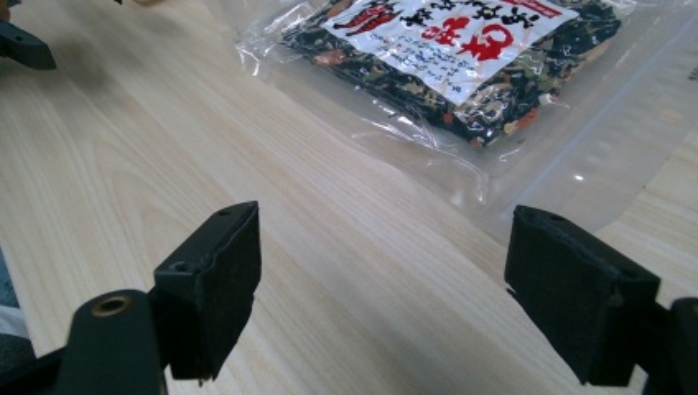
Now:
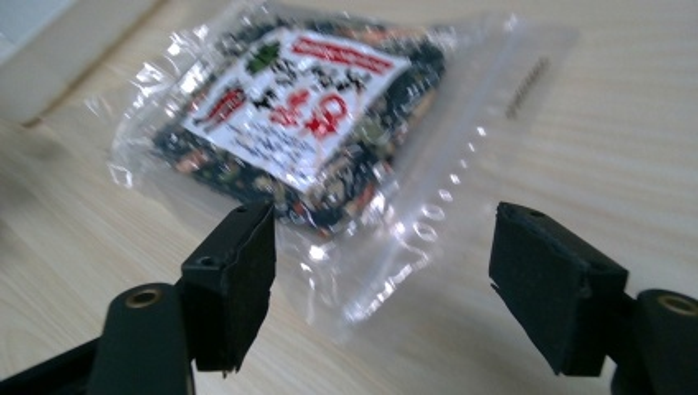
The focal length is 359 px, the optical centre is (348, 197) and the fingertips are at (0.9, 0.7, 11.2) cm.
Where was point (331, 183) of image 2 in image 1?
[489, 101]
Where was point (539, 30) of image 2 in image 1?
out of view
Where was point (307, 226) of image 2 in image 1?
[458, 133]
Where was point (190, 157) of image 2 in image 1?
[327, 54]
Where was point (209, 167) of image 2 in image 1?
[350, 65]
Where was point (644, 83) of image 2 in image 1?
out of view
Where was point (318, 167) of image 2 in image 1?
[476, 85]
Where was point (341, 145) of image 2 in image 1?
[503, 70]
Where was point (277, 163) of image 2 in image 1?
[429, 74]
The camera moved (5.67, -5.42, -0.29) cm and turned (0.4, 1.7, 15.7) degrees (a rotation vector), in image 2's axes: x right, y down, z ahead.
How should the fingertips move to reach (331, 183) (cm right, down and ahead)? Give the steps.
Same point in image 1: (489, 101)
Lens distortion: small
With the camera's turn undone = (489, 101) rotated by (-0.4, -1.7, -15.7) degrees = (446, 72)
Disparity in x = 446 - 331 = 115 px
Pixels from centre = 446 - 348 = 98 px
Depth = (focal length · move right - pixels from centre · move ahead) / disparity = (359 · 5.67 - 98 · (-0.29)) / 115 = (2035.53 - (-28.42)) / 115 = 2063.95 / 115 = 17.9 cm
Right of the camera = (x - centre x) · depth / focal length = (331 - 348) · 17.9 / 359 = -0.8 cm
Down from the camera = (y - centre y) · depth / focal length = (183 - 197) · 17.9 / 359 = -0.7 cm
From the fingertips = (right, down, depth) - fingertips = (-0.8, -0.7, 17.9) - (0.9, 0.7, 11.2) = (-1.7, -1.4, 6.7) cm
Between the fingers? no
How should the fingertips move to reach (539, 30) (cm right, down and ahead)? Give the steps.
Same point in image 1: out of view, so can't triangulate
Depth ≈ 19.7 cm
Right of the camera ≈ 10.6 cm
Down from the camera ≈ -9.3 cm
From the fingertips = (right, down, depth) - fingertips = (10.6, -9.3, 19.7) - (0.9, 0.7, 11.2) = (9.7, -10.0, 8.5) cm
Between the fingers? no
